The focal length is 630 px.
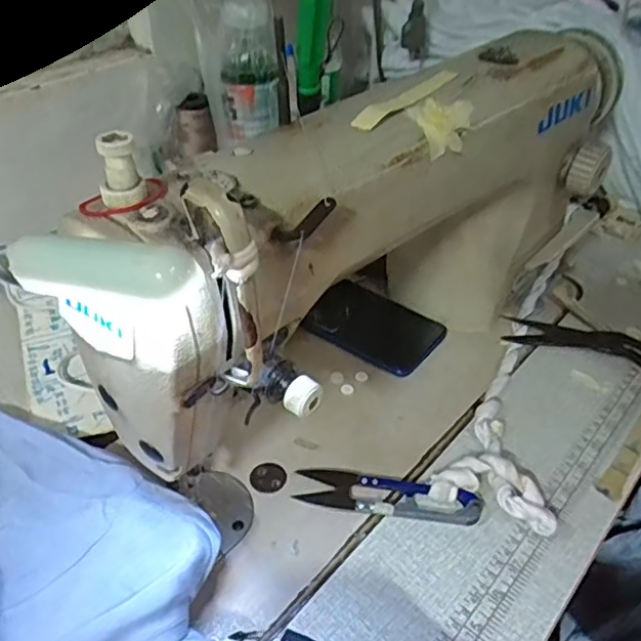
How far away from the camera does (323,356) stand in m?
0.514

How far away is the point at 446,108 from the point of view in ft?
1.213

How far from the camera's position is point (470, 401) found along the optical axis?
48.7 cm

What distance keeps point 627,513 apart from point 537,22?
1.690 feet

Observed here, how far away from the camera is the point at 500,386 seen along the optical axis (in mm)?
491

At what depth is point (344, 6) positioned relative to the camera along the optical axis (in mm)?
823

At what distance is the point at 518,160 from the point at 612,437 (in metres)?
0.215

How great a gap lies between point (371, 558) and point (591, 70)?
0.400 meters

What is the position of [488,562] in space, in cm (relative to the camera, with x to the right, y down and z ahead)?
(10.3, 14.8, 38.2)

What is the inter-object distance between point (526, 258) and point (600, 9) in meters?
0.335

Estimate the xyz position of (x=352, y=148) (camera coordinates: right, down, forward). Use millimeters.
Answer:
(17, -89, 324)

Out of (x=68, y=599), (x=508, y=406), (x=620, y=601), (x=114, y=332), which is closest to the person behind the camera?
(x=114, y=332)

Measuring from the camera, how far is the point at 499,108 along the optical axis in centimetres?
39.7

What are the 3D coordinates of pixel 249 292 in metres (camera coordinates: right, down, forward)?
(-0.029, -0.011, 0.251)

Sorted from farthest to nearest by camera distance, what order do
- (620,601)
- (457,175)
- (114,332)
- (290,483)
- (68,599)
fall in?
(620,601), (290,483), (457,175), (68,599), (114,332)

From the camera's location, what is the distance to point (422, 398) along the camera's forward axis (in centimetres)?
48.6

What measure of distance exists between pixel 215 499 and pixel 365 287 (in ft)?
0.846

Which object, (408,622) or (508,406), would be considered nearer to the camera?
(408,622)

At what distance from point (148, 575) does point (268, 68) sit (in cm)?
44.6

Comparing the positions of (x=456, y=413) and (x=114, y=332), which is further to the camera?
(x=456, y=413)

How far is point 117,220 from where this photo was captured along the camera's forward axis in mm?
257

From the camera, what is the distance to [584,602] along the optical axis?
620 millimetres

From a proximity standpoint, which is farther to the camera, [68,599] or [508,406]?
[508,406]
